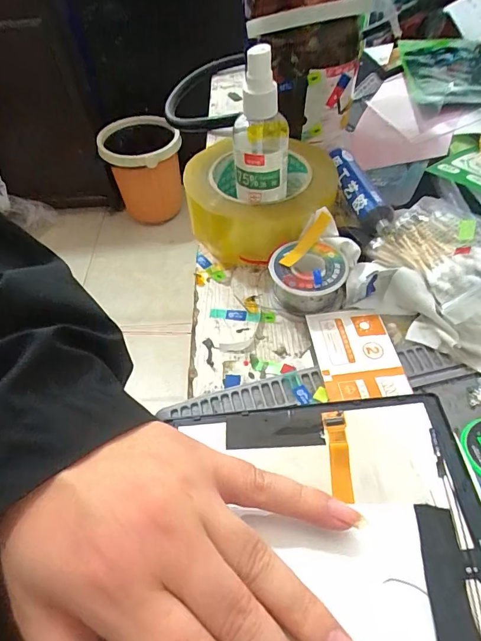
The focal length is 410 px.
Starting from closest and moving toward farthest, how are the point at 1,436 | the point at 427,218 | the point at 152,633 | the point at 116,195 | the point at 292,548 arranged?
1. the point at 152,633
2. the point at 1,436
3. the point at 292,548
4. the point at 427,218
5. the point at 116,195

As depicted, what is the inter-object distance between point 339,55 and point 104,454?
341 millimetres

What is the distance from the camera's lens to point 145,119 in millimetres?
1513

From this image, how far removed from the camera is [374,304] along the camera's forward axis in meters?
0.295

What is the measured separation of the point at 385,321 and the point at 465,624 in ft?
0.558

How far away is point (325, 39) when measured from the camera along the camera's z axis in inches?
12.52

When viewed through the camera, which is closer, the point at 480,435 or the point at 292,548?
the point at 292,548

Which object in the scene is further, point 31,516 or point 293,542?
point 293,542

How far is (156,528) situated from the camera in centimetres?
14.9

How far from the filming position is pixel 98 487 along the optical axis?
15.8cm

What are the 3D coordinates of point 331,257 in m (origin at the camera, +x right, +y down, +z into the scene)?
(0.065, -0.046, 0.296)

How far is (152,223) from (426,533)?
5.165 feet

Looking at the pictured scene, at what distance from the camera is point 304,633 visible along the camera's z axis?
0.521 feet

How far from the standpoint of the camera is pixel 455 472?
207 mm

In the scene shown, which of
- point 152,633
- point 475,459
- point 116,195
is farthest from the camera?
point 116,195

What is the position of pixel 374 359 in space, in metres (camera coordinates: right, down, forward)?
(0.086, 0.025, 0.262)

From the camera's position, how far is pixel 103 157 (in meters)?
1.343

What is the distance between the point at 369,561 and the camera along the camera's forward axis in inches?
7.21

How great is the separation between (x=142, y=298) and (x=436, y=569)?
3.886 feet

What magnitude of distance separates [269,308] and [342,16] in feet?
0.790

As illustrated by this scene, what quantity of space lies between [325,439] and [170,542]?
0.341 ft

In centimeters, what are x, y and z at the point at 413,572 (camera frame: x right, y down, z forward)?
(7.6, 11.1, 18.1)
